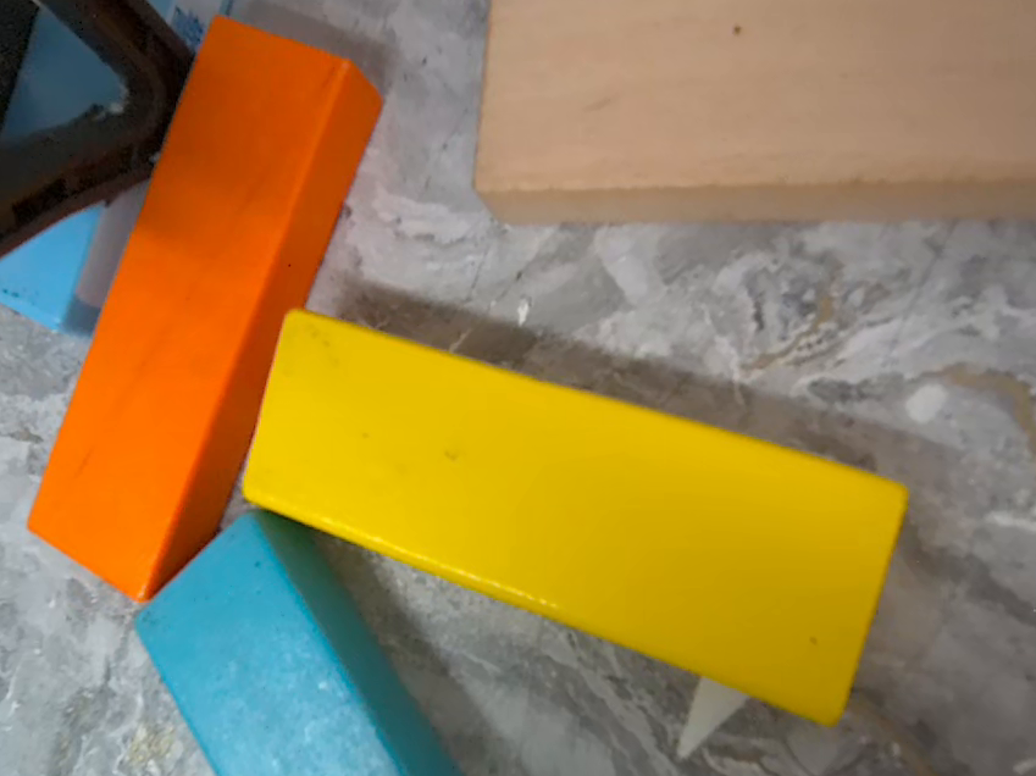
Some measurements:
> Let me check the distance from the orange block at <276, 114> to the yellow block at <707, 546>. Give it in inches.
My estimate is 3.6 in.
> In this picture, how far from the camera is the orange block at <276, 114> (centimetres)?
I'd say 13.2 cm.
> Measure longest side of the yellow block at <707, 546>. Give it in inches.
Around 3.6 in long.
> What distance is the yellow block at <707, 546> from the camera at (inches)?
4.2 in.
